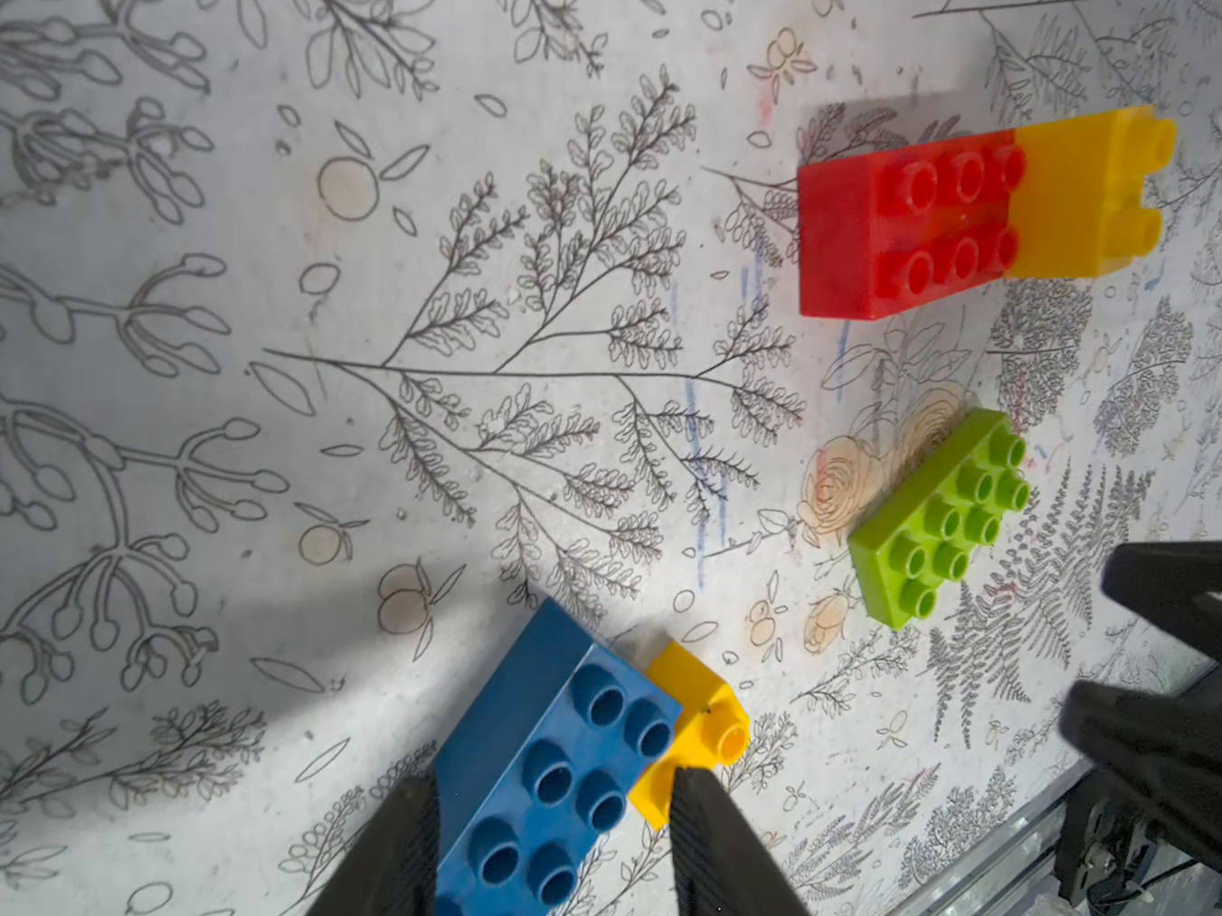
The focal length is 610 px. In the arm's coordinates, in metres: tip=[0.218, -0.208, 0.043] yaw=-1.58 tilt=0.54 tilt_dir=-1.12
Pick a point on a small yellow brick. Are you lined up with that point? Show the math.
Small yellow brick: at (696, 729)
Going straight down, the gripper lands at: (487, 707)
Offset right in the image: about 0.044 m
Offset up in the image: about -0.015 m
Image right, in the arm's axes = (cos(yaw), sin(yaw)) = (cos(-1.58), sin(-1.58)) = (-0.009, -1.000)
Image up, in the arm's axes = (-sin(yaw), cos(yaw)) = (1.000, -0.009)
Move = offset right * image right + offset up * image up = 0.044 * (-0.009, -1.000) + (-0.015) * (1.000, -0.009) = (-0.015, -0.044) m
Target = tip + move = (0.218, -0.208) + (-0.015, -0.044) = (0.203, -0.252) m
Length of the move = sqrt((-0.015)^2 + (-0.044)^2) = 0.046 m
Lined up (within 0.02 m)? 0.046 >= 0.02, so no
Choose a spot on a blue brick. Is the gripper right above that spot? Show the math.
Blue brick: at (551, 828)
Going straight down, the gripper lands at: (487, 707)
Offset right in the image: about 0.009 m
Offset up in the image: about -0.023 m
Image right, in the arm's axes = (cos(yaw), sin(yaw)) = (cos(-1.58), sin(-1.58)) = (-0.009, -1.000)
Image up, in the arm's axes = (-sin(yaw), cos(yaw)) = (1.000, -0.009)
Move = offset right * image right + offset up * image up = 0.009 * (-0.009, -1.000) + (-0.023) * (1.000, -0.009) = (-0.023, -0.009) m
Target = tip + move = (0.218, -0.208) + (-0.023, -0.009) = (0.195, -0.217) m
Length of the move = sqrt((-0.023)^2 + (-0.009)^2) = 0.025 m
Lined up (within 0.02 m)? 0.025 >= 0.02, so no
